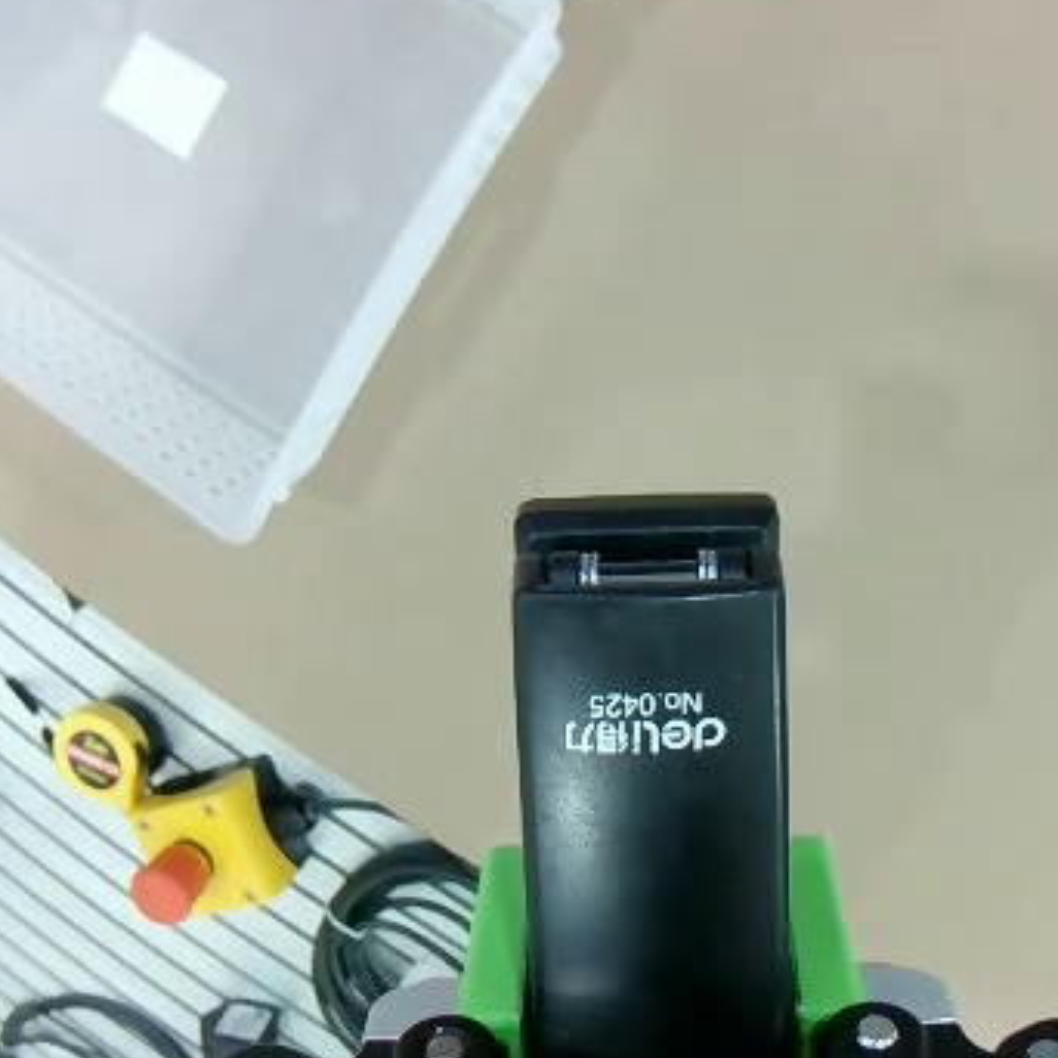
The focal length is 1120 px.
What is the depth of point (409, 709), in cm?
46.9
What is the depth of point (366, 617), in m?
0.458
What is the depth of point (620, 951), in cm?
11.0
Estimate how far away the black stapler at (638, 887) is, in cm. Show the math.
Actual span: about 2.6 cm
Endpoints: (528, 889), (790, 885)
Span in the image = sqrt((790 - 528)^2 + (889 - 885)^2) = 262 px
Depth = focal length * actual span / span in the image = 1120 * 2.6 / 262 = 11.1 cm
